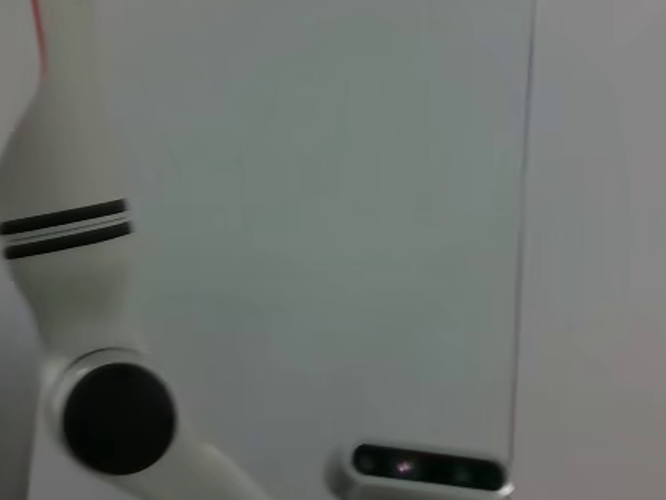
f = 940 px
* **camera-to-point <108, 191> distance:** 49.7 centimetres.
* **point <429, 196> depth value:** 79.4 centimetres.
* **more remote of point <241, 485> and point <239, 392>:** Point <239, 392>.
